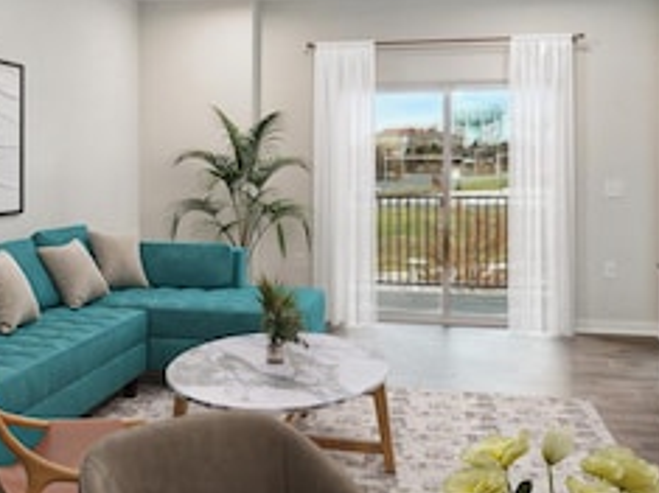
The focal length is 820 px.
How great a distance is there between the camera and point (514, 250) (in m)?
6.52

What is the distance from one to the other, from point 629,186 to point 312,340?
12.3ft

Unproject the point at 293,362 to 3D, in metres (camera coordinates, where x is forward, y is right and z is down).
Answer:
(3.37, -0.16, 0.46)

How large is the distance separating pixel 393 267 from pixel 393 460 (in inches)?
137

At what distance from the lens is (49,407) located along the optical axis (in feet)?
11.1

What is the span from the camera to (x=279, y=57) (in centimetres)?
676

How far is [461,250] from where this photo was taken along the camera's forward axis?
6859 millimetres

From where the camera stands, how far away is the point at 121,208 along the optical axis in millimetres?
6496

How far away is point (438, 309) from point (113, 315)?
329cm

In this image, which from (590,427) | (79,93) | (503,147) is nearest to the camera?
(590,427)

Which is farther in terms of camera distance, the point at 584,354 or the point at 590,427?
the point at 584,354

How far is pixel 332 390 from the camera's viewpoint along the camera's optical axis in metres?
3.05

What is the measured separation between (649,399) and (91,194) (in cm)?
385

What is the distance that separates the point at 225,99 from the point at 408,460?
12.6 feet

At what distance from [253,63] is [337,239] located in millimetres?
1600

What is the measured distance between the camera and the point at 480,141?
6677 mm

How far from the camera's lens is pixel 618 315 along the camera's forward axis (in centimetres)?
660

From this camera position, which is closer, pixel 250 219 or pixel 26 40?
pixel 26 40

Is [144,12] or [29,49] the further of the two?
[144,12]

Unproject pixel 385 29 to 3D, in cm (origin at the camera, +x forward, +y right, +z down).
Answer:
(662, 44, -179)

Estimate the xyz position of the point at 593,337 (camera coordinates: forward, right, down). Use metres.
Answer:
(6.46, 1.94, 0.65)

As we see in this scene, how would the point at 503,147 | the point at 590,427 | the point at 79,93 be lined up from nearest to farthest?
the point at 590,427, the point at 79,93, the point at 503,147

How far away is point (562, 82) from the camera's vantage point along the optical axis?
6.37 metres
